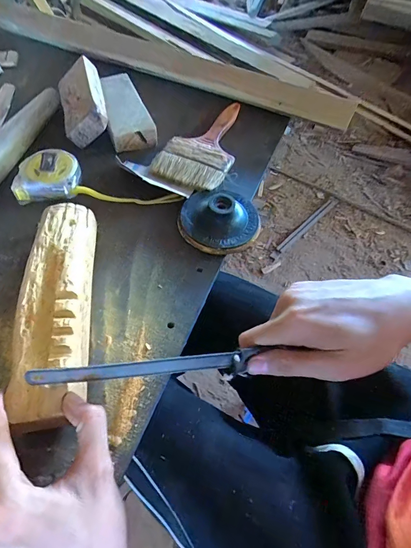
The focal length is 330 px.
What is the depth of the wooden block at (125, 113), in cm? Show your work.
Edge pixels: (121, 73), (136, 150)
Actual size ≈ 10.9 cm
Size in the image = √((136 − 121)² + (150 − 73)²) = 78 px
Depth = focal length × actual size ÷ size in the image = 330 × 10.9 ÷ 78 = 46.1 cm
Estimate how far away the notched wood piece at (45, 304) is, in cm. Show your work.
Edge pixels: (58, 203), (40, 430)
Actual size ≈ 20.4 cm
Size in the image = √((58 − 40)² + (430 − 203)²) = 228 px
Depth = focal length × actual size ÷ size in the image = 330 × 20.4 ÷ 228 = 29.5 cm
